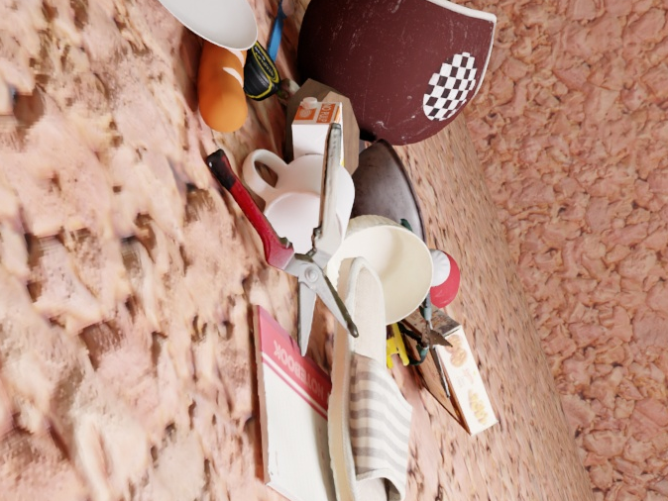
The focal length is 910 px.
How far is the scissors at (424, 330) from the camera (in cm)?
102.4
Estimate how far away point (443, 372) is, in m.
1.09
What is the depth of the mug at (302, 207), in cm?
82.5
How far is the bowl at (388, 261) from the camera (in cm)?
93.2
